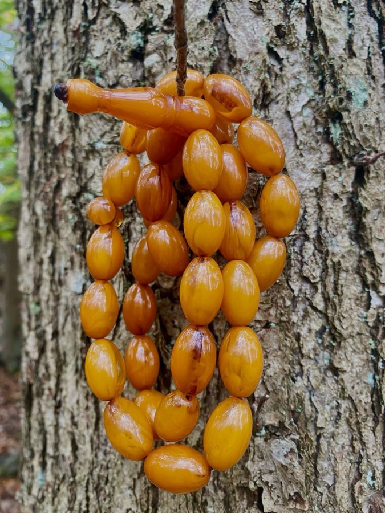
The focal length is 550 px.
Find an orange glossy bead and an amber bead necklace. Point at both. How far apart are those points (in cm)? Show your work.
Orange glossy bead: at (227, 433), depth ≈ 19.8 cm
Amber bead necklace: at (166, 252), depth ≈ 21.2 cm
Difference across the image ≈ 6.9 cm
Depth difference = 21.2 - 19.8 = 1.4 cm
Distance = √(difference across the image² + depth difference²) = √(6.9² + 1.4²) = 7.0 cm
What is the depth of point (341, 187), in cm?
23.4
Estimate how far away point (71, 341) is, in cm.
27.7
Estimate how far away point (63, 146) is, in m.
0.280
